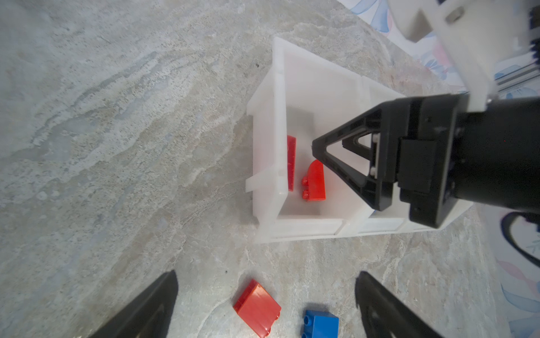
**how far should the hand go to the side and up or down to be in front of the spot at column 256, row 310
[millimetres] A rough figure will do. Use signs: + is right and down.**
[-8, 110]

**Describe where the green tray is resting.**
The tray is white rather than green, and it rests on a grey stone-look surface.

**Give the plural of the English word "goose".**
The plural of "goose" is "geese".

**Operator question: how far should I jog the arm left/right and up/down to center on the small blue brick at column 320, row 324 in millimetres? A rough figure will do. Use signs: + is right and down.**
[63, 152]

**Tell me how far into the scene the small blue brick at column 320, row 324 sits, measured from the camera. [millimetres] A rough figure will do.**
215

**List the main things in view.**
A white divided tray, several toy bricks, a black gripper on another robot arm, two dark gripper fingers at the bottom edge, a grey stone-look surface and some patterned material are in view.

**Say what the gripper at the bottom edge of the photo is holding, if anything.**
It does not appear to be holding anything.

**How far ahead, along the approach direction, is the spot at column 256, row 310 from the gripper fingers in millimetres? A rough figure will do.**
50

